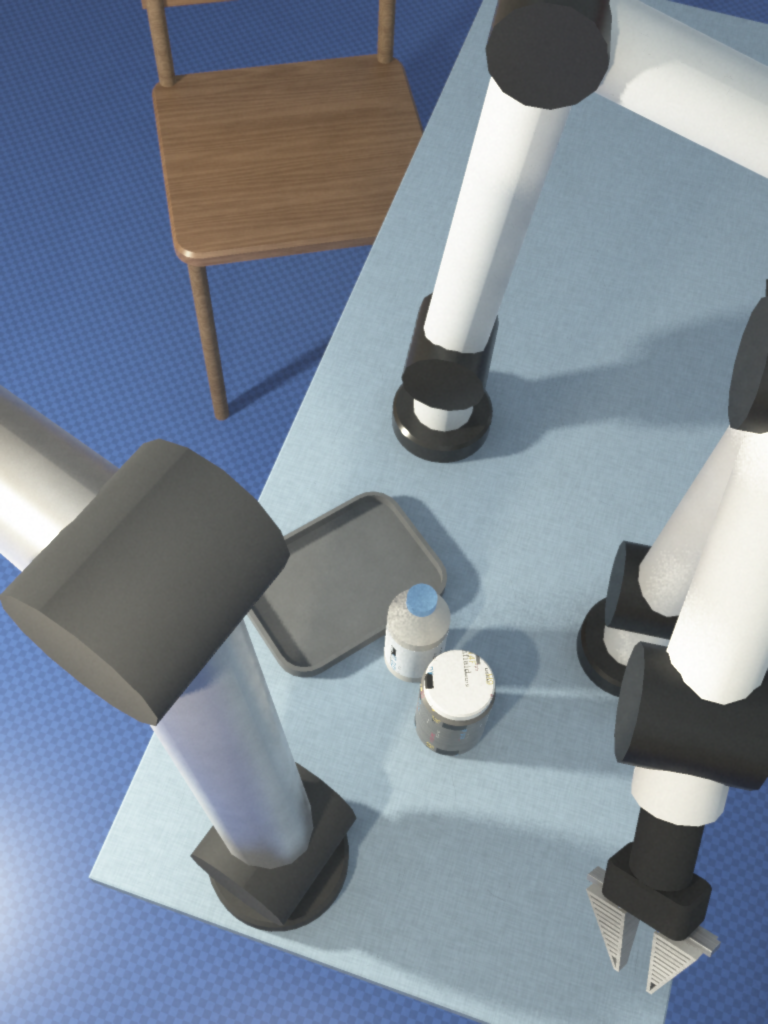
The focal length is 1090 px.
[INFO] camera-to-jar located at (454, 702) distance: 1.04 m
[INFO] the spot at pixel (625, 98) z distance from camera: 0.84 m
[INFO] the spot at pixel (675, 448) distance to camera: 1.34 m
